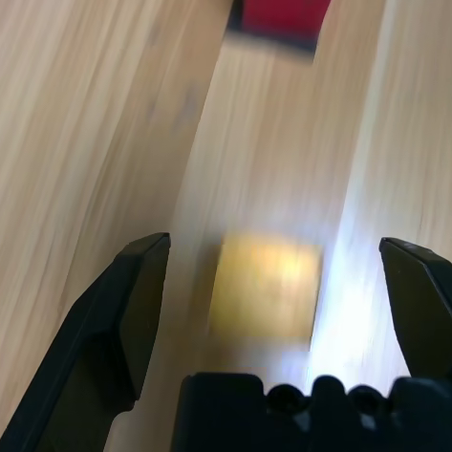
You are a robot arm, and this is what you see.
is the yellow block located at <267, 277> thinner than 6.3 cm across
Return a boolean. True
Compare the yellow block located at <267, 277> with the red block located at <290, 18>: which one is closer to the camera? The yellow block
